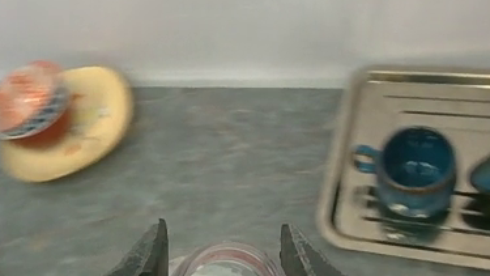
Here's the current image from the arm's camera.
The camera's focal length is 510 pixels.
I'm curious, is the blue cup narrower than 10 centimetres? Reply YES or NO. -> YES
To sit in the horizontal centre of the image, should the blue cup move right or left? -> Left
